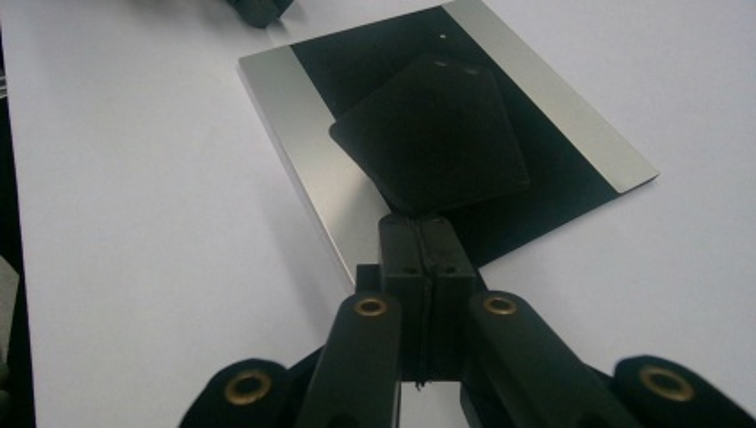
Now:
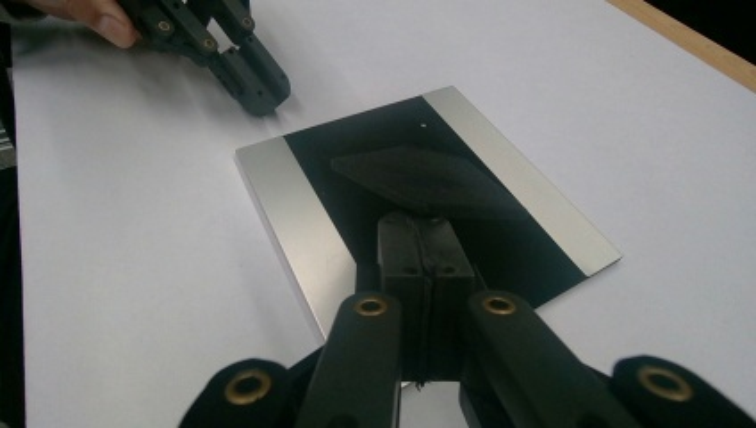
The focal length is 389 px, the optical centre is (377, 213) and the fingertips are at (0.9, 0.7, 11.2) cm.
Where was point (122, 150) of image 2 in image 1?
[114, 61]
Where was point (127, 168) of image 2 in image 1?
[121, 79]
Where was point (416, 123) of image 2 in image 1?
[434, 34]
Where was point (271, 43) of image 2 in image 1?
out of view
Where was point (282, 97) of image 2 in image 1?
[284, 4]
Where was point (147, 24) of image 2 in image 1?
out of view
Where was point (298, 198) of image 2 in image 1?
[308, 113]
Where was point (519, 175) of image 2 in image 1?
[547, 89]
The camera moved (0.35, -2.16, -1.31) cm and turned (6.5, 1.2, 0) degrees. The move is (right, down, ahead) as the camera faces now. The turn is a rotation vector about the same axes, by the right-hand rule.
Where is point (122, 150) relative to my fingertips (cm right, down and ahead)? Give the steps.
In image 1: (114, 61)
Lens distortion: small
Corrected for the turn = (114, 61) rotated by (-6.5, -1.2, 0) degrees = (112, 108)
Disparity in y = 108 - 150 = -42 px
Pixels from centre = 108 - 213 = -105 px
Depth = (focal length · move down - pixels from centre · move ahead) / disparity = (389 · (-2.16) - (-105) · (-1.31)) / (-42) = (-840.24 - 137.55) / (-42) = -977.79 / (-42) = 23.3 cm
Right of the camera = (x - centre x) · depth / focal length = (122 - 377) · 23.3 / 389 = -15.3 cm
Down from the camera = (y - centre y) · depth / focal length = (150 - 213) · 23.3 / 389 = -3.8 cm
From the fingertips = (right, down, depth) - fingertips = (-15.3, -3.8, 23.3) - (0.9, 0.7, 11.2) = (-16.2, -4.5, 12.1) cm
Between the fingers? no
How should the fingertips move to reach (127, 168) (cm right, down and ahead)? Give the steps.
In image 1: (121, 79)
Lens distortion: small
Corrected for the turn = (121, 79) rotated by (-6.5, -1.2, 0) degrees = (118, 125)
Disparity in y = 125 - 168 = -43 px
Pixels from centre = 125 - 213 = -88 px
Depth = (focal length · move down - pixels from centre · move ahead) / disparity = (389 · (-2.16) - (-88) · (-1.31)) / (-43) = (-840.24 - 115.28) / (-43) = -955.52 / (-43) = 22.2 cm
Right of the camera = (x - centre x) · depth / focal length = (127 - 377) · 22.2 / 389 = -14.3 cm
Down from the camera = (y - centre y) · depth / focal length = (168 - 213) · 22.2 / 389 = -2.6 cm
From the fingertips = (right, down, depth) - fingertips = (-14.3, -2.6, 22.2) - (0.9, 0.7, 11.2) = (-15.2, -3.3, 11.0) cm
Between the fingers? no
